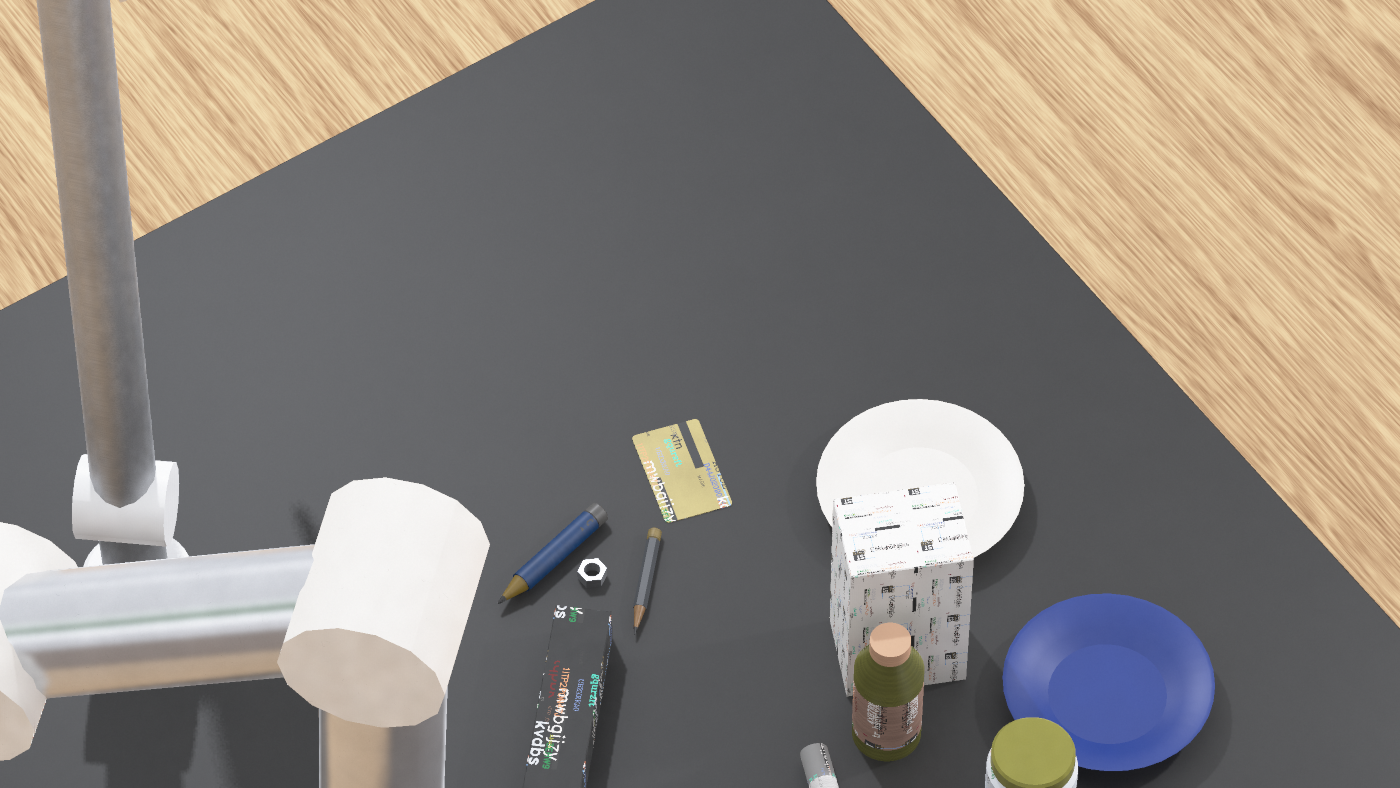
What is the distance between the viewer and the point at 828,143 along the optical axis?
445.5cm

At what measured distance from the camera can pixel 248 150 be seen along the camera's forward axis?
5.55 meters

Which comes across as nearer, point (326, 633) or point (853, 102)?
point (326, 633)

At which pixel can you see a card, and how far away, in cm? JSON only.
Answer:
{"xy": [682, 470], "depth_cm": 426.5}

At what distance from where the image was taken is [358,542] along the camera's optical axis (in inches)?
134.93

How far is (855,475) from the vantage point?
13.955 ft

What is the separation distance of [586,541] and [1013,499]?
1.068 feet

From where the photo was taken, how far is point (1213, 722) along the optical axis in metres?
4.13

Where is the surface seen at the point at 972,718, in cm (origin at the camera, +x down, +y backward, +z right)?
(24.1, -413.2, 20.2)

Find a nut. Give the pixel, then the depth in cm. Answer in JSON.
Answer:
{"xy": [589, 567], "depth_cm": 420.8}

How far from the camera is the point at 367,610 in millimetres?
3395

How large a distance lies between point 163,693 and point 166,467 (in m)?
0.18

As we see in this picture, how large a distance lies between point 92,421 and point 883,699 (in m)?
0.61

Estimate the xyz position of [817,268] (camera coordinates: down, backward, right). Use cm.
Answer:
(-9.9, -438.1, 9.2)

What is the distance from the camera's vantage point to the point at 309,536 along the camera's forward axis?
4.23 metres

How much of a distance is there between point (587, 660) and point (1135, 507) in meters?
0.45

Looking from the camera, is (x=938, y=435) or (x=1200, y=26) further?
(x=1200, y=26)

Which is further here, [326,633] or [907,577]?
[907,577]

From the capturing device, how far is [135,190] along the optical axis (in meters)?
5.52
